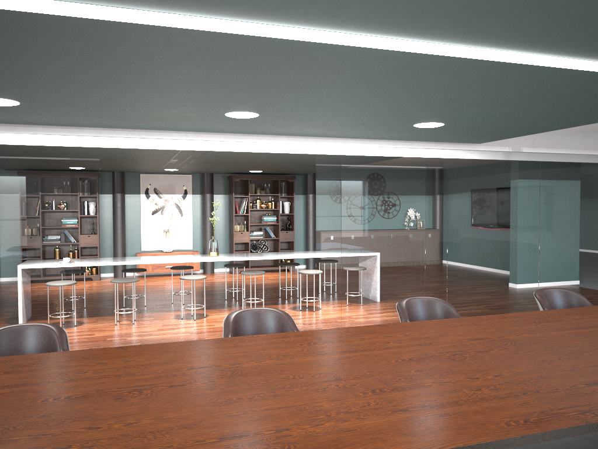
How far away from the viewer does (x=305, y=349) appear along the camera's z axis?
236 centimetres

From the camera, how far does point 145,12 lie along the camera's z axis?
178 centimetres

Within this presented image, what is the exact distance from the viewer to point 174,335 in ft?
18.0

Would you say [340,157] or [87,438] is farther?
[340,157]

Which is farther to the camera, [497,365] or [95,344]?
[95,344]

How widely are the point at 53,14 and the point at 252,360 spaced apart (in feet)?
4.98

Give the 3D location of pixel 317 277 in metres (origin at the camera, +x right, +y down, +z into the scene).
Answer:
(0.19, 0.53, 5.24)

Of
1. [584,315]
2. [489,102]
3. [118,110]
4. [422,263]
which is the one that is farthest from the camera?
[422,263]

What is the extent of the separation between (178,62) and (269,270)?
8663 mm

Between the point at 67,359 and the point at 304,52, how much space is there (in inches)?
66.0

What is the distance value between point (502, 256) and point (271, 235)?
5571 mm

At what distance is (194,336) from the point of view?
5428 mm

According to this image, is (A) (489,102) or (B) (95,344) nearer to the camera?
(A) (489,102)

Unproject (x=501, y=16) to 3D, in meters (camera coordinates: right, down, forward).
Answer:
(0.72, -0.74, 1.84)

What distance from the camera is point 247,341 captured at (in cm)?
251

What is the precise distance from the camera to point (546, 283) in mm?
6176

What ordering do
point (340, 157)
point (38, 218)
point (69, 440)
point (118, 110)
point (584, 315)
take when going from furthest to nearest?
1. point (340, 157)
2. point (38, 218)
3. point (118, 110)
4. point (584, 315)
5. point (69, 440)

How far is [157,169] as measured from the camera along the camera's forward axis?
9326mm

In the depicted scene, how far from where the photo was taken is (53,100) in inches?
129

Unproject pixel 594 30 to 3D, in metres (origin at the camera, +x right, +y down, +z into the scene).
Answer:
(1.14, -0.75, 2.00)

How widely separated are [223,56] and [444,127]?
2644 mm

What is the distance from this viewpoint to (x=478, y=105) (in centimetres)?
349

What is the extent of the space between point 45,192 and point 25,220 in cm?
28
